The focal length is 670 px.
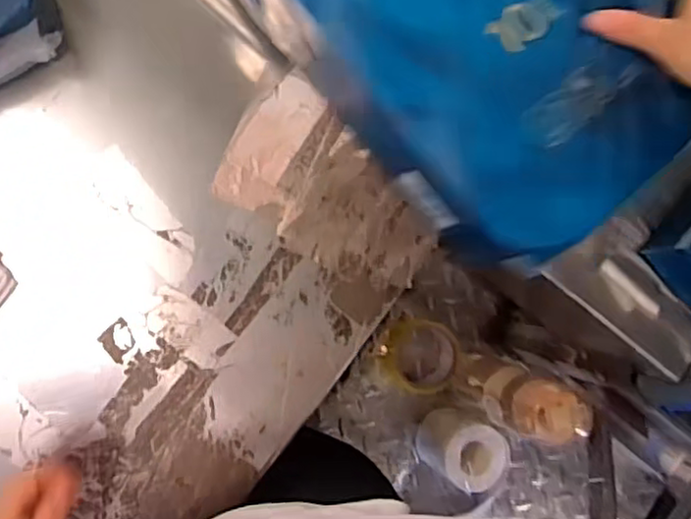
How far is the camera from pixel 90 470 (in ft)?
1.863

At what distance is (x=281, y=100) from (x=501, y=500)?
2.102 ft

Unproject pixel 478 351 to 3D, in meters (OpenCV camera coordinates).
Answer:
(0.180, 0.126, 0.961)

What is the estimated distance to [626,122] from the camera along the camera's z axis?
0.493 metres

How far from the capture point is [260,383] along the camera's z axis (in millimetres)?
603

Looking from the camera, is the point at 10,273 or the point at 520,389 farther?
the point at 520,389

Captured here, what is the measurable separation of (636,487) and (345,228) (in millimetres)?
681

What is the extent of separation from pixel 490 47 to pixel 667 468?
0.768 meters

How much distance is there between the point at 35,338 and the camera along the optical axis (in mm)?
561

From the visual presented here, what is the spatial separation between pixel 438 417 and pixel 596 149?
49.9 centimetres

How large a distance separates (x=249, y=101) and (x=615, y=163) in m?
0.305

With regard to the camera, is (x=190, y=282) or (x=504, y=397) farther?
(x=504, y=397)

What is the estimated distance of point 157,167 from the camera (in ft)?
1.914

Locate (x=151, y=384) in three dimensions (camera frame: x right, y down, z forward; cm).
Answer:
(-17.1, 11.0, 58.1)

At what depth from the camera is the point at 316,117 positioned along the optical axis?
1.988 feet

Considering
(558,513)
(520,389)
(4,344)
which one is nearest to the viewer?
(4,344)

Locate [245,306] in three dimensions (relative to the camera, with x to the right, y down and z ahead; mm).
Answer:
(-90, 42, 599)

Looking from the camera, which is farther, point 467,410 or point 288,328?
point 467,410

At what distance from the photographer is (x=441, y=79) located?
1.596ft

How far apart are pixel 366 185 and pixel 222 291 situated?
0.163m

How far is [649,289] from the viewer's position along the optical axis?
608 millimetres

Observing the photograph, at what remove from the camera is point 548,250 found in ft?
1.596

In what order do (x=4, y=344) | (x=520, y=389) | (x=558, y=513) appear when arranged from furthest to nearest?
(x=558, y=513), (x=520, y=389), (x=4, y=344)
